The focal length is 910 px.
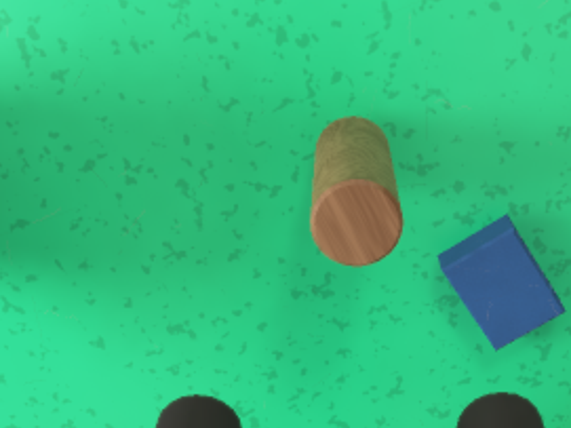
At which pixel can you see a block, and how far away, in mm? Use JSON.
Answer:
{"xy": [500, 283], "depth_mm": 325}

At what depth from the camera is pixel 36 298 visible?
1.162 ft

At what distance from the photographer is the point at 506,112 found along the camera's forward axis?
320 millimetres

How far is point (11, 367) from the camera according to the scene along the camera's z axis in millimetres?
365

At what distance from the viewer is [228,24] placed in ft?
1.034

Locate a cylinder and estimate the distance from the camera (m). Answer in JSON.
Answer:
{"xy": [355, 195], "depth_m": 0.255}

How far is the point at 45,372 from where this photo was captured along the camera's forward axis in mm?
365

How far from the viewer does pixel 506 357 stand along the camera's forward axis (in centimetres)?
35.3

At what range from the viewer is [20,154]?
335 millimetres

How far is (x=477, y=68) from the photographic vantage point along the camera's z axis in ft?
1.035
